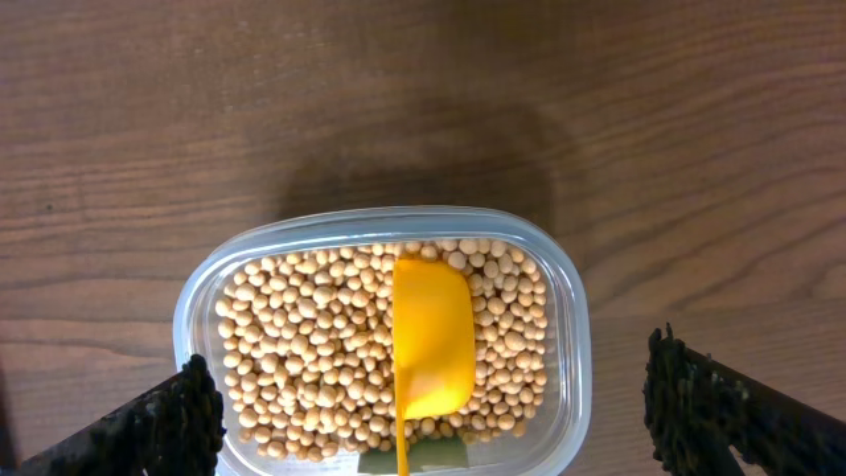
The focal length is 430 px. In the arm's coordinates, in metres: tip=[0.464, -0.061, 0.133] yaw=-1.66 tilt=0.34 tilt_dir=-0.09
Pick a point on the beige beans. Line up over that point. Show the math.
Beige beans: pixel (317, 345)
Where the gripper would land: (419, 311)
Gap right in the image ≈ -0.042 m
Gap up in the image ≈ -0.019 m
Image right, in the arm's axes = (cos(yaw), sin(yaw)) = (cos(-1.66), sin(-1.66)) = (-0.089, -0.996)
Image up, in the arm's axes = (-sin(yaw), cos(yaw)) = (0.996, -0.089)
Move = gap right * image right + gap up * image up = -0.042 * (-0.089, -0.996) + (-0.019) * (0.996, -0.089) = (-0.015, 0.044) m
New position = tip + move = (0.464, -0.061) + (-0.015, 0.044) = (0.449, -0.017) m
Distance to move = sqrt((-0.015)^2 + 0.044^2) = 0.046 m
Already lined up (within 0.02 m)? 0.046 >= 0.02, so no
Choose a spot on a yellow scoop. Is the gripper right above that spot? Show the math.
Yellow scoop: pixel (434, 336)
Where the gripper would land: (419, 311)
Gap right in the image ≈ 0.006 m
Gap up in the image ≈ -0.010 m
Image right, in the arm's axes = (cos(yaw), sin(yaw)) = (cos(-1.66), sin(-1.66)) = (-0.089, -0.996)
Image up, in the arm's axes = (-sin(yaw), cos(yaw)) = (0.996, -0.089)
Move = gap right * image right + gap up * image up = 0.006 * (-0.089, -0.996) + (-0.010) * (0.996, -0.089) = (-0.010, -0.005) m
New position = tip + move = (0.464, -0.061) + (-0.010, -0.005) = (0.454, -0.066) m
Distance to move = sqrt((-0.010)^2 + (-0.005)^2) = 0.011 m
Lined up (within 0.02 m)? 0.011 < 0.02, so yes
